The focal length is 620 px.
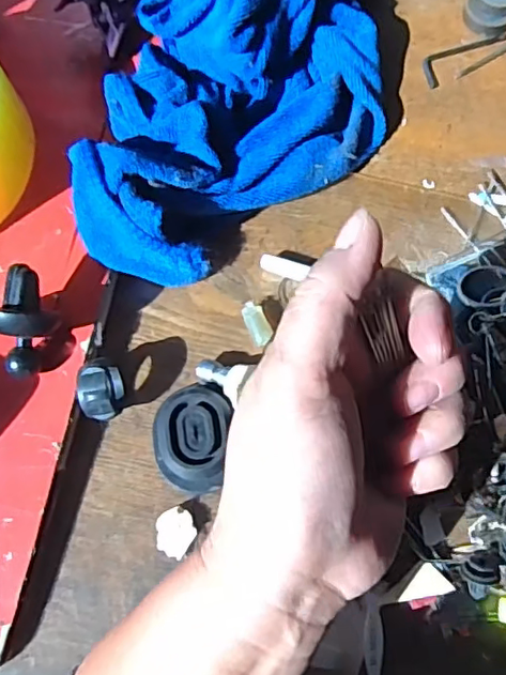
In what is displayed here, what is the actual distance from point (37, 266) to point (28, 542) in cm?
13.4

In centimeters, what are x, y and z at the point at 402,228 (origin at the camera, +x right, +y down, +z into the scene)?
(8.1, -5.8, 34.0)

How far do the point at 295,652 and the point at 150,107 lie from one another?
0.262 metres

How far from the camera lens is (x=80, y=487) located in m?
0.295

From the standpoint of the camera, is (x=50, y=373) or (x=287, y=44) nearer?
(x=50, y=373)

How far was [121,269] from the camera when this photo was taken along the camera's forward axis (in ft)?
1.039

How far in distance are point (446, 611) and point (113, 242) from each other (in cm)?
23.2

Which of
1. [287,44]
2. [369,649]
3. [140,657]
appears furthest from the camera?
[287,44]

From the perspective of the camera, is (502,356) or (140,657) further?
(502,356)

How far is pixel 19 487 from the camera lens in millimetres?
285

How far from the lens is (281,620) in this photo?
176 mm

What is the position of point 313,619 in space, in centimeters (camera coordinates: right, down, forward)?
(1.9, 8.6, 18.3)

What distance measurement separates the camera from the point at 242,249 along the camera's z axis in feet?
1.117

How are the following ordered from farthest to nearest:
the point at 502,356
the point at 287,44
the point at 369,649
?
the point at 287,44, the point at 502,356, the point at 369,649

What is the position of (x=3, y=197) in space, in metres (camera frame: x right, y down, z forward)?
(-0.125, -0.070, 0.322)

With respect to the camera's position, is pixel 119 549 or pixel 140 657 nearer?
pixel 140 657

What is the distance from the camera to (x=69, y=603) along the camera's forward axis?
279 mm

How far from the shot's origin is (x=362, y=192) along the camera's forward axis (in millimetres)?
349

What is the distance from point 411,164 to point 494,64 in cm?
8.4

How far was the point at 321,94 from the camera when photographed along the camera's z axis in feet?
1.128

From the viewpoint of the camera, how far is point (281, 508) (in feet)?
0.558

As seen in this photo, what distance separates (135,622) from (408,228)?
24.2 centimetres

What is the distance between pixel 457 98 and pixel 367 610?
28.5 centimetres
